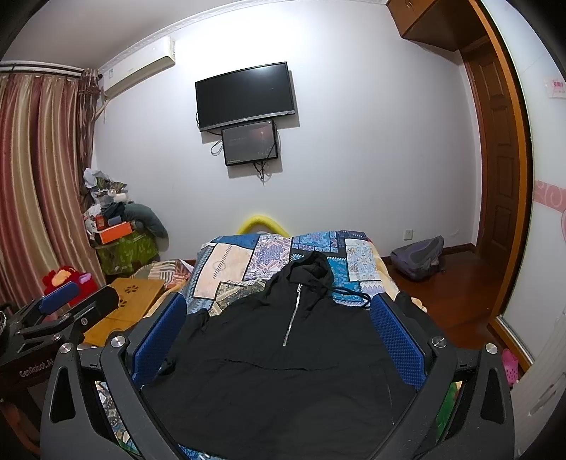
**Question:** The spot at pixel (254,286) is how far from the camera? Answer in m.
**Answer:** 0.69

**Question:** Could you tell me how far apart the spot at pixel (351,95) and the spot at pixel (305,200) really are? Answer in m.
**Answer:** 0.91

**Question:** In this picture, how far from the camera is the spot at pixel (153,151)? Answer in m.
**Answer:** 1.58

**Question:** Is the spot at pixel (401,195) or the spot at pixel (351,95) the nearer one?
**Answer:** spot at pixel (351,95)

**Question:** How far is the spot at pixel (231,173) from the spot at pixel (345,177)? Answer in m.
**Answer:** 0.86

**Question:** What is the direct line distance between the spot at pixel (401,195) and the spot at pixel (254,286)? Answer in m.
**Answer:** 1.45

